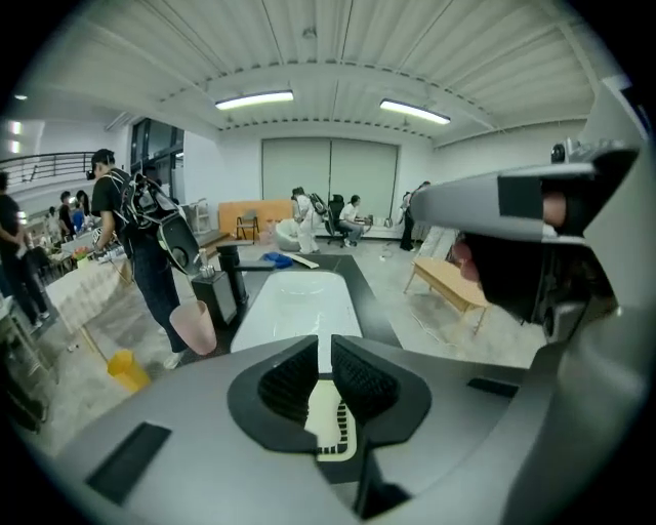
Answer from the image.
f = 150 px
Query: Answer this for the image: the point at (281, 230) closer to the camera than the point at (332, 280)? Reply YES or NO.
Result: NO
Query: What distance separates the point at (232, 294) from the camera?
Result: 0.39 metres
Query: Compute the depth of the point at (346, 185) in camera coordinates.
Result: 4.07 metres
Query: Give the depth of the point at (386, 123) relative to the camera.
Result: 3.07 metres
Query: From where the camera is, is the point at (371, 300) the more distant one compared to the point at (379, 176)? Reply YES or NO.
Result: NO
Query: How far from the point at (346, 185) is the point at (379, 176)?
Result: 1.00 metres
